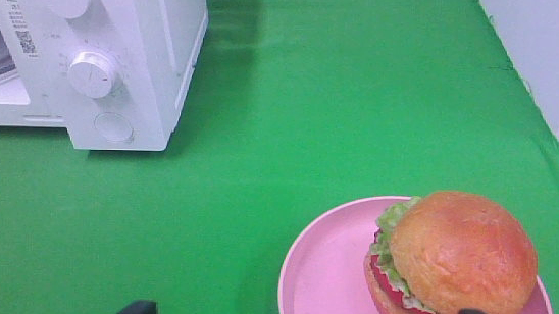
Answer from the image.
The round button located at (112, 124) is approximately 3.5 centimeters in width.
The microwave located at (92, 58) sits 43.8 centimeters from the camera.
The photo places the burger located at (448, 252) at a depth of 33.1 centimeters.
